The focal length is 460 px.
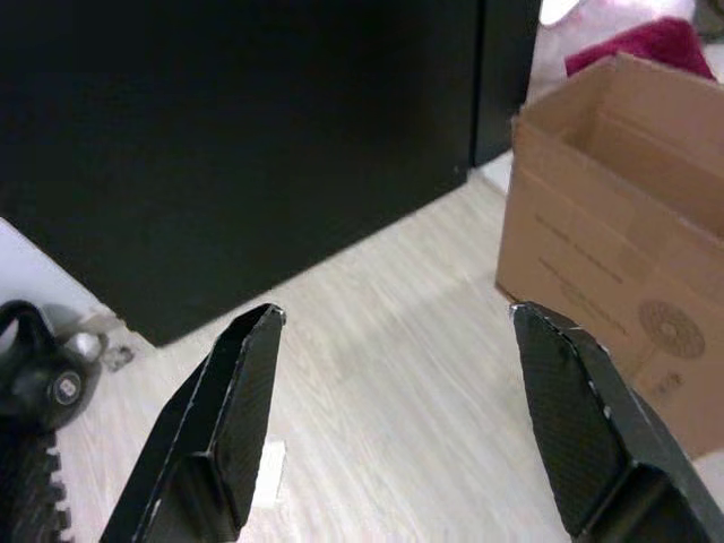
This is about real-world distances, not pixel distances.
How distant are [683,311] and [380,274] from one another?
55.9 cm

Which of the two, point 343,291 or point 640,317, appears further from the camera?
point 343,291

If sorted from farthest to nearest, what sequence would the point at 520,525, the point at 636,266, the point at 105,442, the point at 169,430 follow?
the point at 105,442, the point at 520,525, the point at 636,266, the point at 169,430

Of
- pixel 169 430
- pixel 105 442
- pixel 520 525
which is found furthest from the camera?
pixel 105 442

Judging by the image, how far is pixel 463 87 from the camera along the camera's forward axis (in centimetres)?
82.2

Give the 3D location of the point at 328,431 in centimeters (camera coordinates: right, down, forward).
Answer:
(-6.1, 26.4, 75.2)

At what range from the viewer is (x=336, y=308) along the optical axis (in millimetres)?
901

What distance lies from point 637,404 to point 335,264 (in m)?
0.885

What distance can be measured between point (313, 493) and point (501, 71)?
2.625 ft

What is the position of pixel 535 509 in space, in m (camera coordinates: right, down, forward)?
(0.242, 0.340, 0.647)

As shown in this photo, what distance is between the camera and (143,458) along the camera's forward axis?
67 mm

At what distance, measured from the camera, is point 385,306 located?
892mm

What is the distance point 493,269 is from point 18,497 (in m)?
0.922

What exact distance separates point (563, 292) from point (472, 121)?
0.416 meters

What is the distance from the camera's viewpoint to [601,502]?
0.072 metres

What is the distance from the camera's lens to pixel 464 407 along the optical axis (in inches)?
29.48

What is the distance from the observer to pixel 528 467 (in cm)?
68.1

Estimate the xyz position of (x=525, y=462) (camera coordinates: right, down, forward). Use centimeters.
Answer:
(24.1, 28.8, 68.6)

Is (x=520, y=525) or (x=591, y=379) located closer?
(x=591, y=379)

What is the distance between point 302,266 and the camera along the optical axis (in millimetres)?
913

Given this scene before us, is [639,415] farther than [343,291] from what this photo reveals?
No

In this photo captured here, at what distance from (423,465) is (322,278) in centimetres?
40.8

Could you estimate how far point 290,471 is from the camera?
72.1cm
